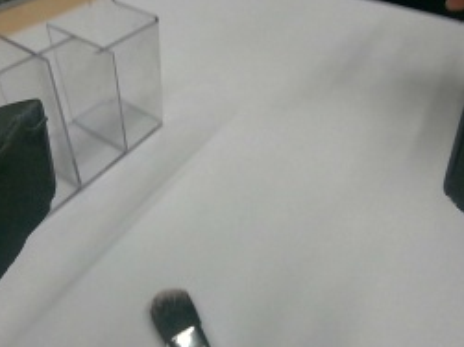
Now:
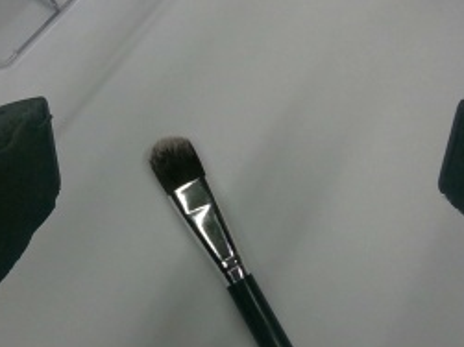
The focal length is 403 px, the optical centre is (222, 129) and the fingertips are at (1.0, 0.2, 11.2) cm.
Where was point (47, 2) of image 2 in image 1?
[73, 181]
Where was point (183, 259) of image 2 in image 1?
out of view
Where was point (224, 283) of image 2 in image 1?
out of view
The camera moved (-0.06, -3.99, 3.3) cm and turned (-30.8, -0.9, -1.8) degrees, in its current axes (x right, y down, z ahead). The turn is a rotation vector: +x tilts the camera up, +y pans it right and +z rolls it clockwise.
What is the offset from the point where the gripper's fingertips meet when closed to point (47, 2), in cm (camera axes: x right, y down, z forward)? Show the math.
Match in image 1: (73, 181)
Lens distortion: small
Corrected for the turn = (73, 181) rotated by (30.8, 0.9, 1.8) degrees = (70, -51)
Shift in y = -51 − 2 = -53 px
Pixels from centre = -51 − 129 = -180 px
Depth = (focal length × move down − pixels from centre × move ahead) / shift = (403 × (-3.99) − (-180) × 3.3) / (-53) = (-1607.97 − (-594)) / (-53) = -1013.97 / (-53) = 19.1 cm
Right of the camera = (x − centre x) × depth / focal length = (47 − 222) × 19.1 / 403 = -8.3 cm
Down from the camera = (y − centre y) × depth / focal length = (2 − 129) × 19.1 / 403 = -6.0 cm
From the fingertips = (right, down, depth) − fingertips = (-8.3, -6.0, 19.1) − (1.0, 0.2, 11.2) = (-9.3, -6.2, 7.9) cm
Between the fingers? no
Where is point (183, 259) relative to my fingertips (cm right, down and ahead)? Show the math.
Match in image 1: out of view, so can't triangulate
Depth by eye ≈ 17.2 cm
Right of the camera = (x − centre x) × depth / focal length = (183 − 222) × 17.2 / 403 = -1.7 cm
Down from the camera = (y − centre y) × depth / focal length = (259 − 129) × 17.2 / 403 = 5.5 cm
From the fingertips = (right, down, depth) − fingertips = (-1.7, 5.5, 17.2) − (1.0, 0.2, 11.2) = (-2.7, 5.3, 6.0) cm
Between the fingers? no
